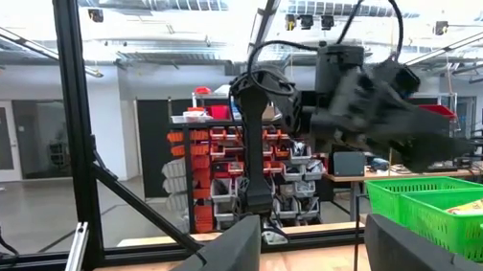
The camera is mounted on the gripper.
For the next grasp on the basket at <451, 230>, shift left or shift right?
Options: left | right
right
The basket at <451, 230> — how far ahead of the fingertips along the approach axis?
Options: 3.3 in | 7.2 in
7.2 in
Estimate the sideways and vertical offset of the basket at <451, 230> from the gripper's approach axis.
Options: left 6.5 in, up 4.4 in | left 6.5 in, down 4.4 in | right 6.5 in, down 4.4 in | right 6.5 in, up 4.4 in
right 6.5 in, down 4.4 in
